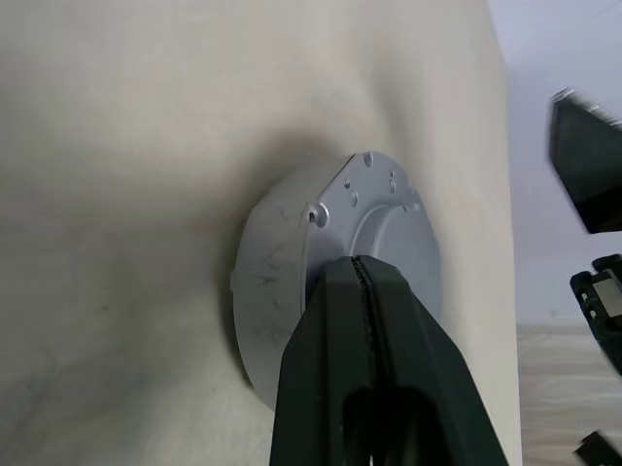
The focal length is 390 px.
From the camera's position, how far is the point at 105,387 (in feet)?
0.257

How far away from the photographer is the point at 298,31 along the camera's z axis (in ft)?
0.473

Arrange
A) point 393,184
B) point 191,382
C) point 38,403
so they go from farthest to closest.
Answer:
point 393,184 → point 191,382 → point 38,403

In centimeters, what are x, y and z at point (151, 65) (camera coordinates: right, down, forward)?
(-3.8, -4.0, 9.0)

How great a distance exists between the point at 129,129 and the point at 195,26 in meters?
0.038

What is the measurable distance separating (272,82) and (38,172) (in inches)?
3.21

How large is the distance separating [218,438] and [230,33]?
115 mm

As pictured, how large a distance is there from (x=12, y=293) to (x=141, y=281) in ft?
0.080

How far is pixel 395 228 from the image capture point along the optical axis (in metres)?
0.124

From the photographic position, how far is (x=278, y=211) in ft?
0.332

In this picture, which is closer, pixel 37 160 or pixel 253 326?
pixel 37 160

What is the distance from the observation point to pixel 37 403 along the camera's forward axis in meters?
0.069

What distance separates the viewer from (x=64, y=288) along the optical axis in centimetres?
7.3

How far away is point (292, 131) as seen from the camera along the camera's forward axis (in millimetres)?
139

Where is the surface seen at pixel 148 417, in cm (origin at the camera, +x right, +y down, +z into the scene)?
(-3.6, 4.1, 8.5)

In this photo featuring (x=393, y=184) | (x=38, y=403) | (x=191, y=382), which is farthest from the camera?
(x=393, y=184)

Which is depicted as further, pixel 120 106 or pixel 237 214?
pixel 237 214

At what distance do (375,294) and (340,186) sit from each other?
0.041m

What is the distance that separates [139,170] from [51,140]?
0.72 inches

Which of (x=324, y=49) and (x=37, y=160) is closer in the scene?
(x=37, y=160)

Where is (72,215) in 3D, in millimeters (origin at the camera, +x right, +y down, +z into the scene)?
(-47, -4, 75)

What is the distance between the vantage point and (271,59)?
13.0 cm

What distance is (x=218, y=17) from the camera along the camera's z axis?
0.357 ft
